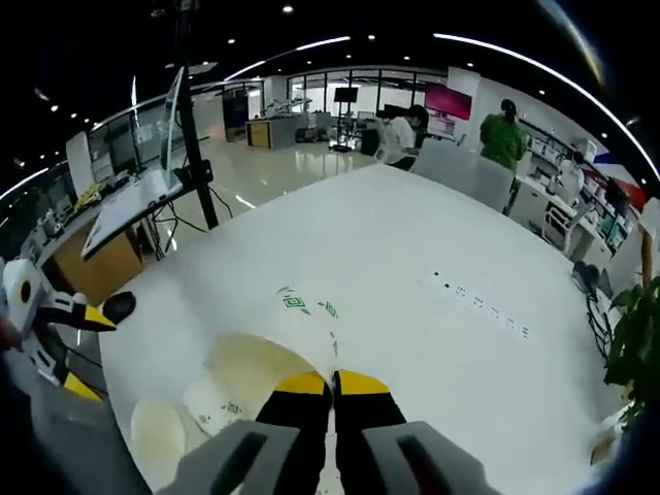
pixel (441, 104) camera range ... 1.706 m
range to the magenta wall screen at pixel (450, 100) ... 1.641 m
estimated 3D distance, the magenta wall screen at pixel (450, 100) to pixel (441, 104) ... 0.127 m
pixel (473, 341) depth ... 0.277 m
